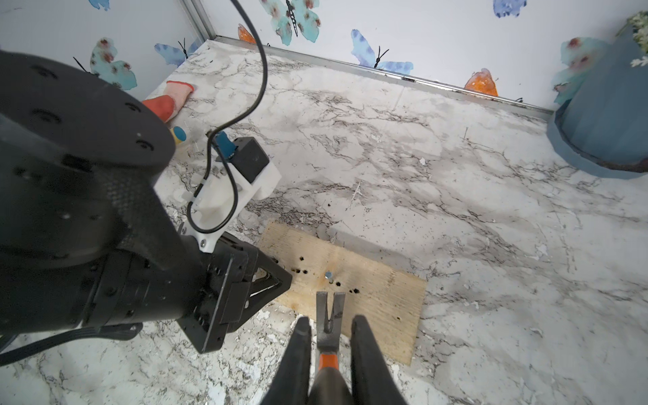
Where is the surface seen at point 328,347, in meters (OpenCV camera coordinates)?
(0.001, 0.046, 0.077)

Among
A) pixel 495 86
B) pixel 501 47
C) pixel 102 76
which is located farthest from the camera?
pixel 102 76

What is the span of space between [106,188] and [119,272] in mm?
70

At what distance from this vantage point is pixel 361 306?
240 millimetres

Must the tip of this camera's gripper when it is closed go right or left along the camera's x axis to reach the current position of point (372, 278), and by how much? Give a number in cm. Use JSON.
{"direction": "right", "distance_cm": 5.1}

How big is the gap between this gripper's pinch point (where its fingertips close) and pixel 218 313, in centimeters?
9.0

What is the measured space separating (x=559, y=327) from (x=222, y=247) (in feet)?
1.154

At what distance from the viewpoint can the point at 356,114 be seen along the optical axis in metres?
0.411

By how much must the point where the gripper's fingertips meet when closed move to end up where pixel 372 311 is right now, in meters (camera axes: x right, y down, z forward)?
(0.048, 0.056, 0.142)

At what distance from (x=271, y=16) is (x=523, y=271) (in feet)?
2.056

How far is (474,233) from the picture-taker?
0.977 ft

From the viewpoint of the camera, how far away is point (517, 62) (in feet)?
1.203

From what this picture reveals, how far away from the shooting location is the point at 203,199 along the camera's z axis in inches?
6.67

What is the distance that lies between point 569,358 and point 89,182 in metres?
0.396

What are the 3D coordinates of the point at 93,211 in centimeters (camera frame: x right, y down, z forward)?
(-7.9, 0.3, 7.6)

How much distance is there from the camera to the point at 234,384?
0.258m

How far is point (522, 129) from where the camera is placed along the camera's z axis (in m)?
0.357

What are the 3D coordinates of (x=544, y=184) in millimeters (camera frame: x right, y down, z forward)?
(305, -22, 315)

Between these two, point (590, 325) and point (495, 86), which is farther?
point (495, 86)

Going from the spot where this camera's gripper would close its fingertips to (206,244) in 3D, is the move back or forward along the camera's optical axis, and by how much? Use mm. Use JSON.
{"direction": "forward", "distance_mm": 69}

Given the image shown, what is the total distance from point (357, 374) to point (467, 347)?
0.259 metres

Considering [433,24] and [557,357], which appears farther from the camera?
[433,24]

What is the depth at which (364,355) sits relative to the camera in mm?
64

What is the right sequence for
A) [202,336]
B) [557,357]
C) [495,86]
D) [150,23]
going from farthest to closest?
[150,23] > [495,86] > [557,357] > [202,336]

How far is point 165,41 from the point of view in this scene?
544 mm

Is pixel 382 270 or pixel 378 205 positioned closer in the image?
pixel 382 270

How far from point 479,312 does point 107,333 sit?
330 millimetres
